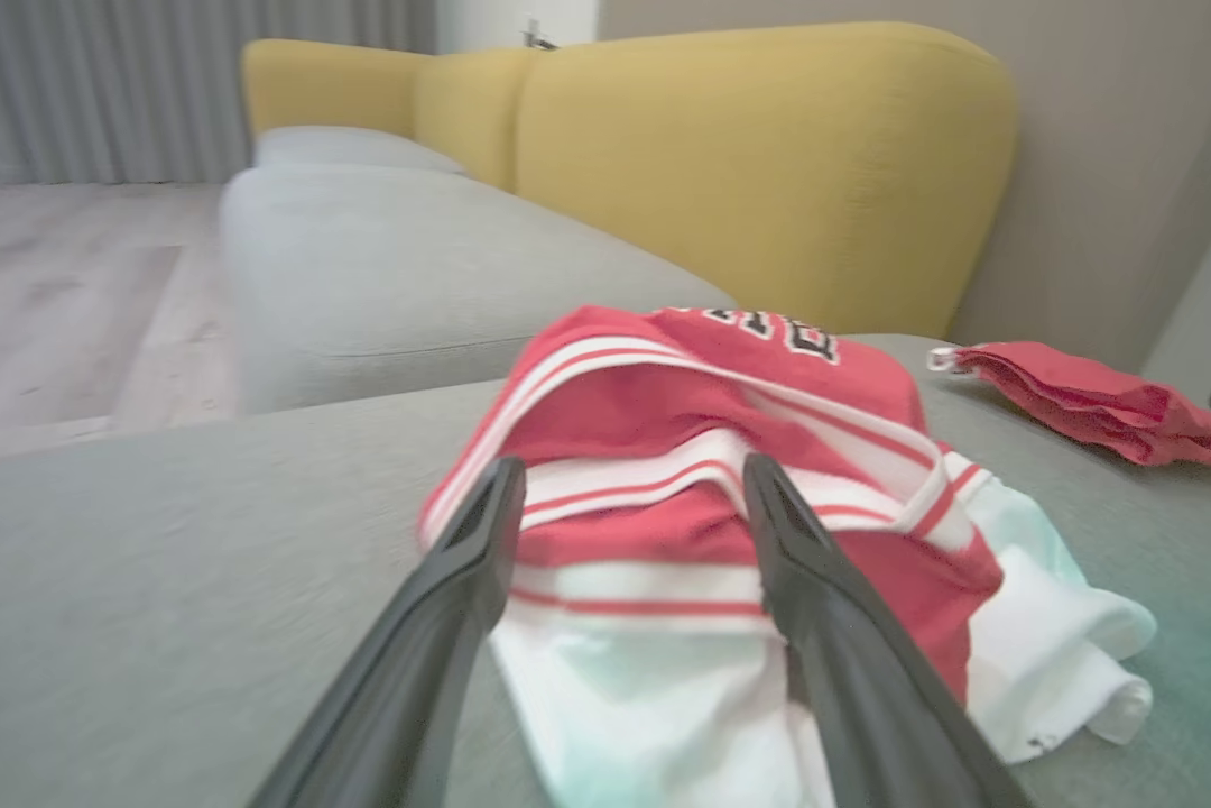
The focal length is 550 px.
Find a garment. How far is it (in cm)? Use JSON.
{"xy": [1126, 413], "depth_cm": 32.2}
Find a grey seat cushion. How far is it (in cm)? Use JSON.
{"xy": [408, 271], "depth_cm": 57.4}
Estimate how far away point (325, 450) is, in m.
0.257
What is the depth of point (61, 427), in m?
0.860
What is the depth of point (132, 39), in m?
2.335
